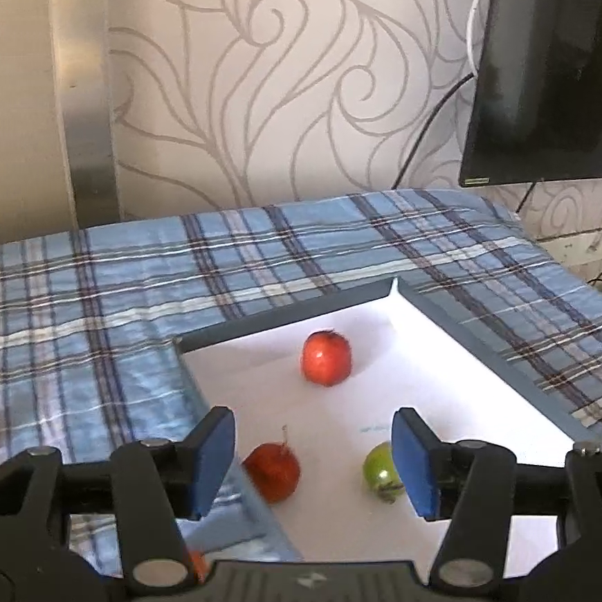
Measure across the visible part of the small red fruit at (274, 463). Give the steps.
Physical size ~ 3.0 cm
Edge pixels: (262, 443), (293, 494)
Apparent size = sqrt((293 - 262)**2 + (494 - 443)**2) = 60 px
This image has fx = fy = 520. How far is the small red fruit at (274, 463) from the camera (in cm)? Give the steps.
Depth = focal length * physical size / apparent size = 520 * 3.0 / 60 = 26.0 cm
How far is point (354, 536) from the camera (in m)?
0.24
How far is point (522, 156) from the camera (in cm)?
70.4
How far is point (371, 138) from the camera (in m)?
0.68
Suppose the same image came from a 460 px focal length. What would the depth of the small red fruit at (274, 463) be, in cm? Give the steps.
Depth = focal length * physical size / apparent size = 460 * 3.0 / 60 = 23.0 cm
